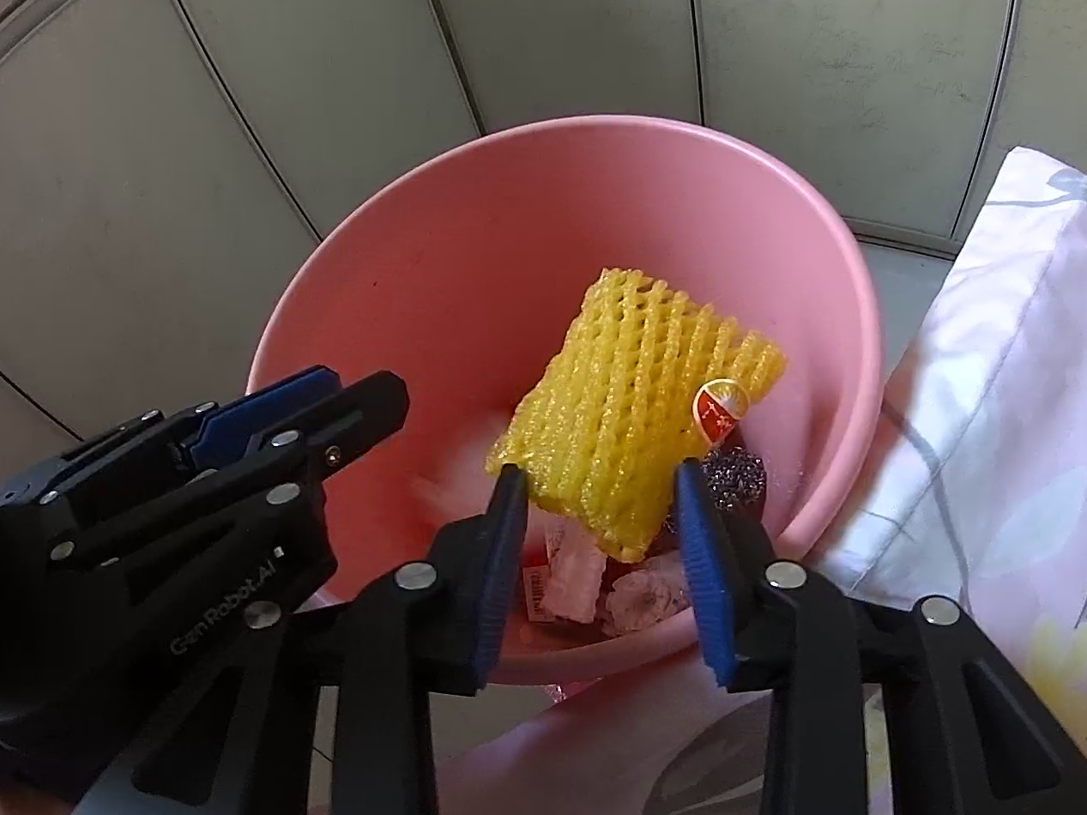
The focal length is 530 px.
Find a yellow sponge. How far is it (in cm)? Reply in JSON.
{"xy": [604, 431], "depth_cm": 12.7}
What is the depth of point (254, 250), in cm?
48.3
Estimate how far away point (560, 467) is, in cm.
12.6
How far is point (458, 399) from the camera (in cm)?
29.2
